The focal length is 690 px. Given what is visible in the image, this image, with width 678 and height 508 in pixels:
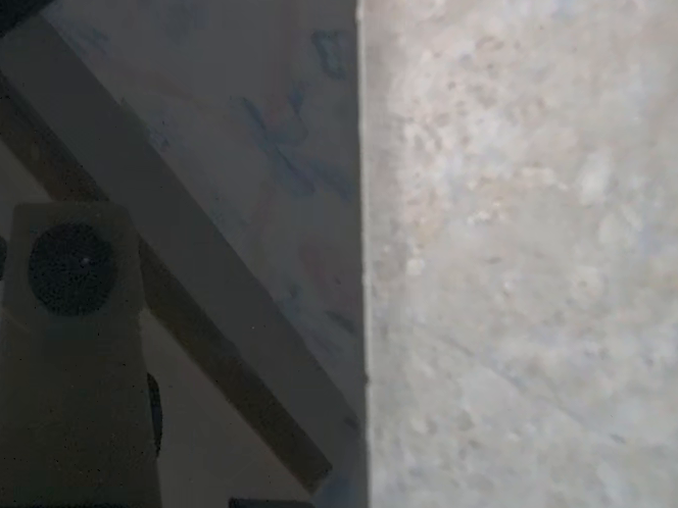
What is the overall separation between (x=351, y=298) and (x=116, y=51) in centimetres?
4.5

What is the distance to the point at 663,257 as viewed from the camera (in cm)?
10.9

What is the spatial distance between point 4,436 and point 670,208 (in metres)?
0.09

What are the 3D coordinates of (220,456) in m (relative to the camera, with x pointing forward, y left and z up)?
(0.089, 0.016, -0.025)

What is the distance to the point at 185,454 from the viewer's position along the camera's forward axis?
0.09 meters

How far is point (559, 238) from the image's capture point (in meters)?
0.11

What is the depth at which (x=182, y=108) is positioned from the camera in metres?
0.09

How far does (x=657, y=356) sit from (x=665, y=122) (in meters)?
0.03

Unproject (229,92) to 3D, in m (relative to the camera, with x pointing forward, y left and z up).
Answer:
(0.094, 0.015, 0.020)

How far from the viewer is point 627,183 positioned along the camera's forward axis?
0.11 meters

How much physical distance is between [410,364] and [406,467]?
0.54 inches

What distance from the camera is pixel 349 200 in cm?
10.1

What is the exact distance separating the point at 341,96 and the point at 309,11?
0.038 feet

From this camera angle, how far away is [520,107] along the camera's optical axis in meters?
0.11

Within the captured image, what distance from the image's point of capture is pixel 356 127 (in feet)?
0.34

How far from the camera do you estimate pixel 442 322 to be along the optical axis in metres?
0.11

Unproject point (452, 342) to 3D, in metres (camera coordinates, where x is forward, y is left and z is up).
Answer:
(0.106, -0.014, -0.012)
